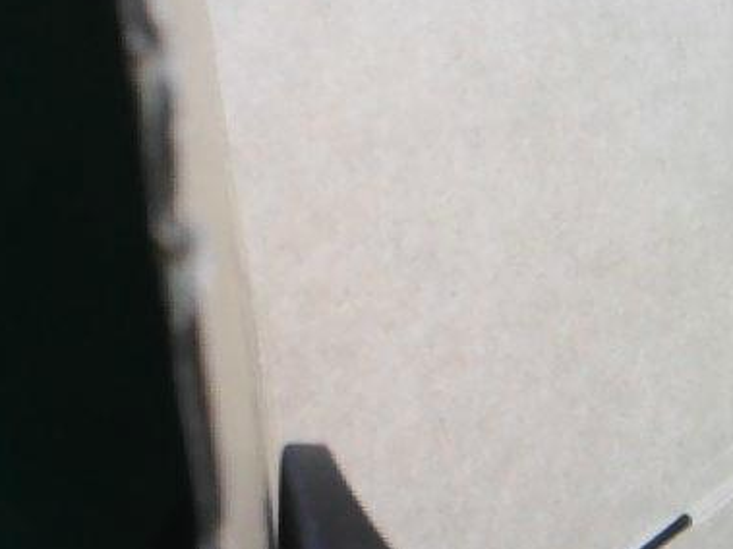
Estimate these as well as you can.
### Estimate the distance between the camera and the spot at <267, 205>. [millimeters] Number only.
190

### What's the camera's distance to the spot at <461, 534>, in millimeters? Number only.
234

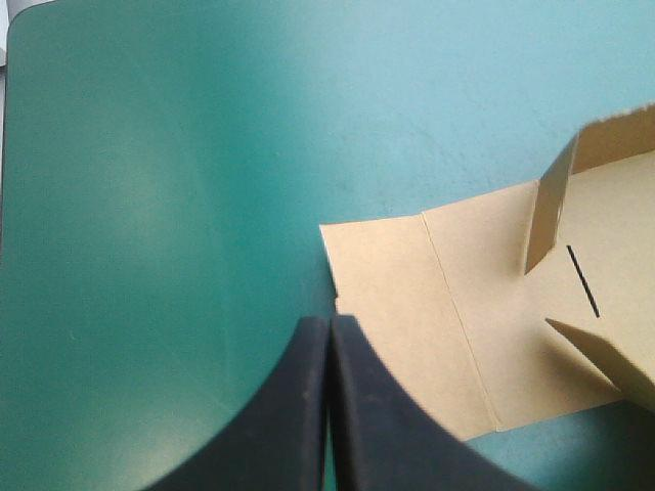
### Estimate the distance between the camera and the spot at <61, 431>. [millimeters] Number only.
339

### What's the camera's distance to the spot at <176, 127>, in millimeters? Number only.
423

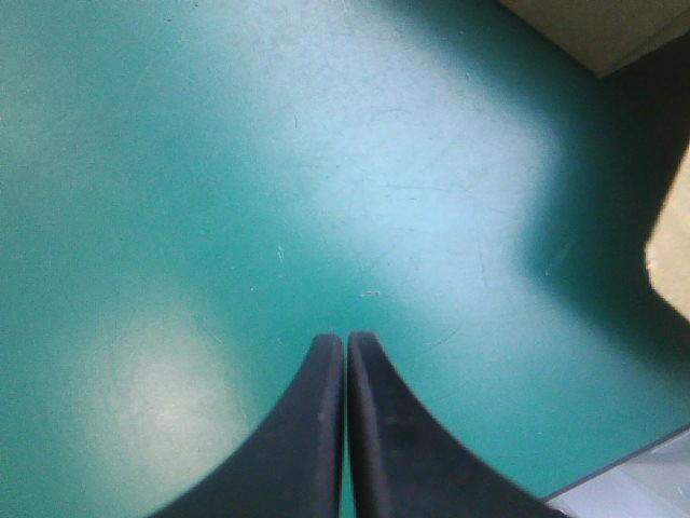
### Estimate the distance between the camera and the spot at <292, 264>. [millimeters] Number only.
279

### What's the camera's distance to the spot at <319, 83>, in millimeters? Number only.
284

